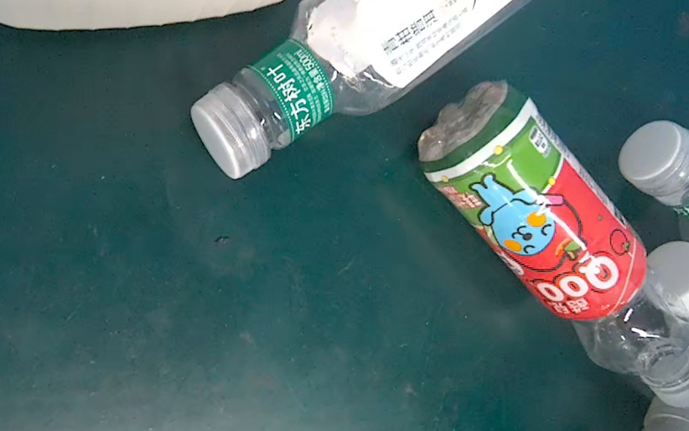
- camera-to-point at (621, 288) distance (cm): 32.3
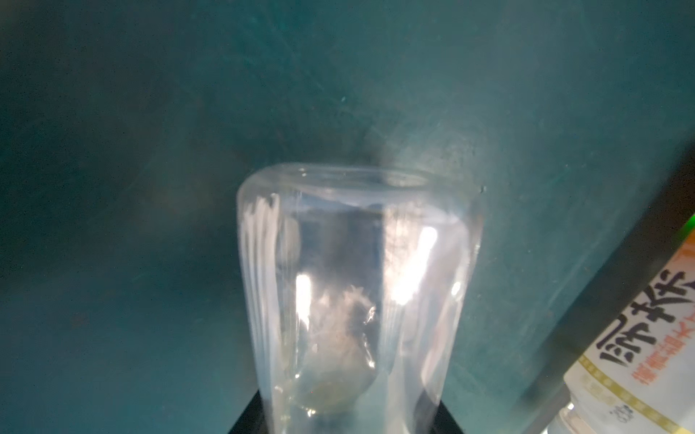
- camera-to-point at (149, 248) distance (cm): 11.1
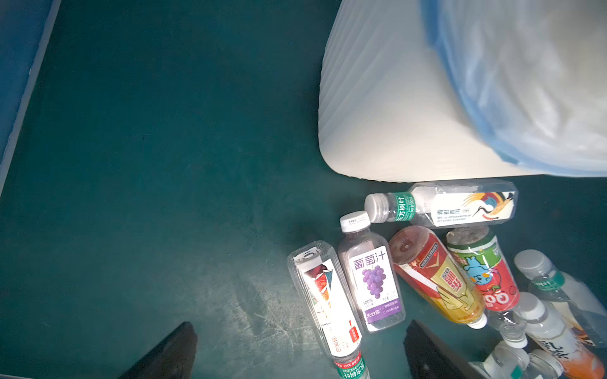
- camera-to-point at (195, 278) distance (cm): 28.4
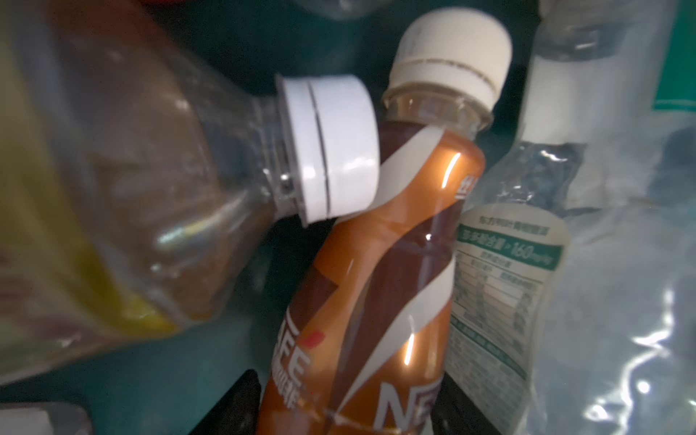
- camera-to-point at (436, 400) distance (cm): 7.9
